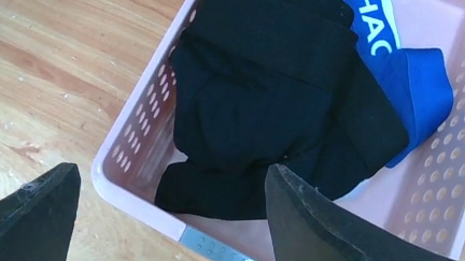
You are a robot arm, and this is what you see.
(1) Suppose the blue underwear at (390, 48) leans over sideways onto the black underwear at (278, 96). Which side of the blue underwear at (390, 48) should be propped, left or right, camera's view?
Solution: Left.
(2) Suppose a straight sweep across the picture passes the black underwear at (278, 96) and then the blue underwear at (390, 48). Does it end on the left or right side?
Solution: Right.
